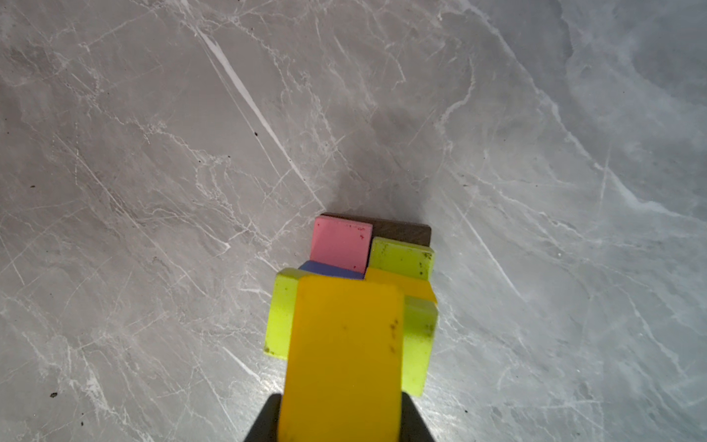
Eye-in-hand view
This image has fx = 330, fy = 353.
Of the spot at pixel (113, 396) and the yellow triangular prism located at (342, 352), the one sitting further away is the spot at pixel (113, 396).
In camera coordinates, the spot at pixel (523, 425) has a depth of 8.1in.
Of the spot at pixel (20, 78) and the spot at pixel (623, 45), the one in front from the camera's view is the spot at pixel (623, 45).
